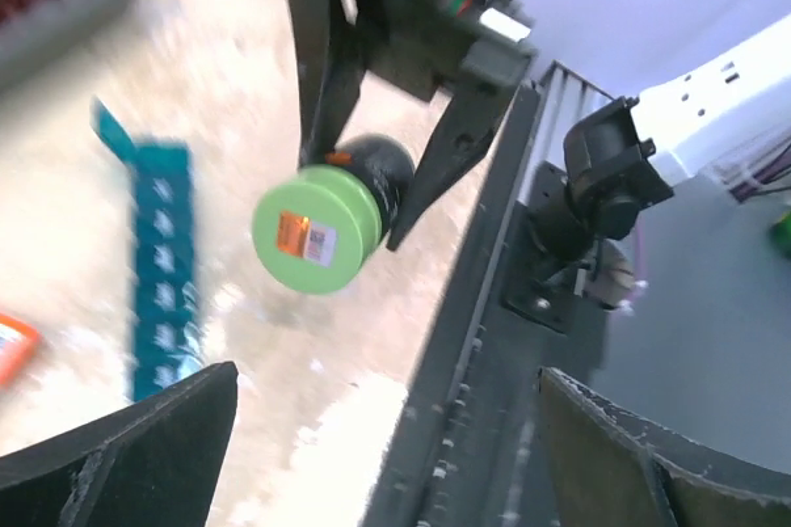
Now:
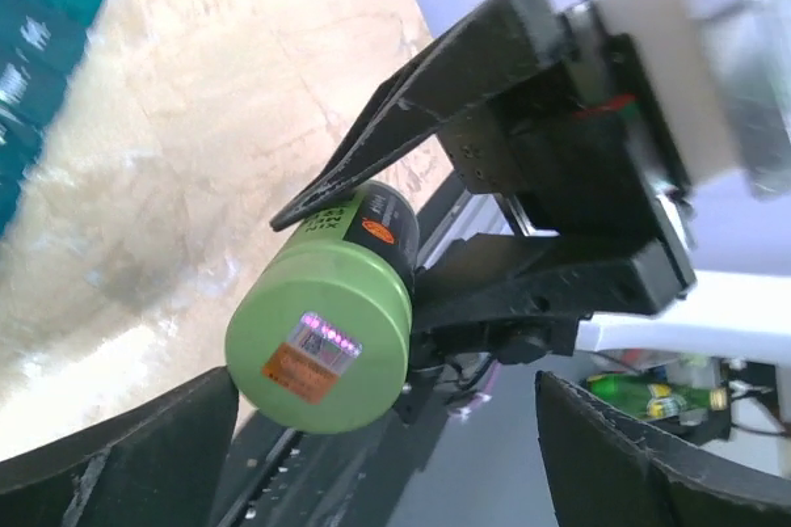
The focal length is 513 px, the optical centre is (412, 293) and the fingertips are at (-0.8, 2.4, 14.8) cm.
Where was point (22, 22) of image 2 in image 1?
[153, 183]
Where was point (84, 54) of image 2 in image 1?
[192, 185]
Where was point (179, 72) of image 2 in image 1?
[252, 163]
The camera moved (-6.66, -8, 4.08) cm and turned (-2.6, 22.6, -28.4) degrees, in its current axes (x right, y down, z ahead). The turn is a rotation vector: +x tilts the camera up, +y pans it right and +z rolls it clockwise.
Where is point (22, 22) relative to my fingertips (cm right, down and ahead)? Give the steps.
Same point in image 1: (153, 183)
Lens distortion: small
With the camera's turn undone = (153, 183) rotated by (2.6, -22.6, 28.4) degrees = (-46, -90)
Parallax in y = -90 - 22 = -112 px
Pixels from centre = -90 - 293 = -383 px
Depth = (focal length * move down - pixels from centre * move ahead) / parallax = (513 * (-8) - (-383) * 4.08) / (-112) = (-4104 - (-1562.64)) / (-112) = -2541.36 / (-112) = 22.7 cm
Right of the camera: about -17.5 cm
Down from the camera: about -12.1 cm
Offset = (right, down, depth) - fingertips = (-17.5, -12.1, 22.7) - (-0.8, 2.4, 14.8) = (-16.7, -14.5, 7.9) cm
If I closed now, would that point be between the fingertips? no
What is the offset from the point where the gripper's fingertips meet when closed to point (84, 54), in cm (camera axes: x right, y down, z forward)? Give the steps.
Same point in image 1: (192, 185)
Lens distortion: small
With the camera's turn undone = (192, 185) rotated by (2.6, -22.6, 28.4) degrees = (11, -51)
Parallax in y = -51 - 54 = -105 px
Pixels from centre = -51 - 293 = -344 px
Depth = (focal length * move down - pixels from centre * move ahead) / parallax = (513 * (-8) - (-344) * 4.08) / (-105) = (-4104 - (-1403.52)) / (-105) = -2700.48 / (-105) = 25.7 cm
Right of the camera: about -16.7 cm
Down from the camera: about -12.2 cm
Offset = (right, down, depth) - fingertips = (-16.7, -12.2, 25.7) - (-0.8, 2.4, 14.8) = (-15.9, -14.6, 10.9) cm
If I closed now, would that point be between the fingertips? no
